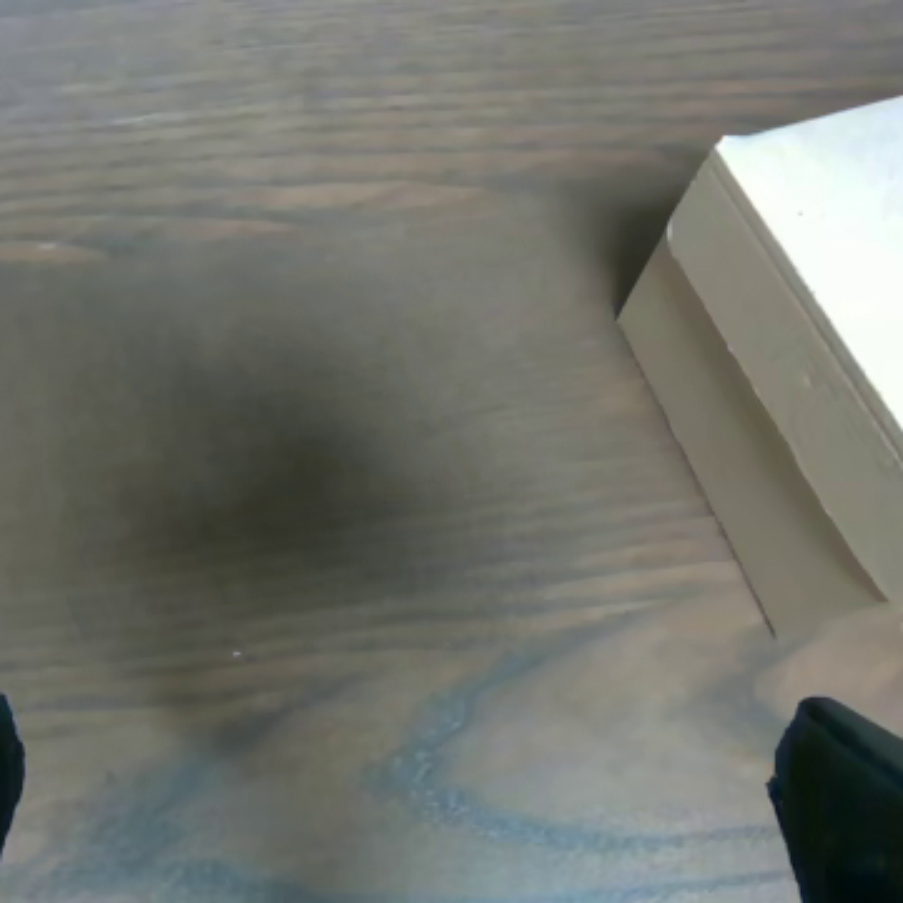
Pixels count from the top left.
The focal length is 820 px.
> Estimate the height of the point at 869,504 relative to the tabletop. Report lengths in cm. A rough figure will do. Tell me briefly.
Measured up from the tabletop, the point at 869,504 is at 8 centimetres.
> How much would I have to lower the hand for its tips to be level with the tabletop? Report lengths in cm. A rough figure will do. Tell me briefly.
To bring its tips level with the tabletop, the hand must descend 18 centimetres.
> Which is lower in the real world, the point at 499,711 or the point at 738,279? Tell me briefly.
Of the point at 499,711 and the point at 738,279, the point at 499,711 is lower.
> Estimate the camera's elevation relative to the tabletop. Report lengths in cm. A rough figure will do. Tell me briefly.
The lens's height over the tabletop is 28 centimetres.
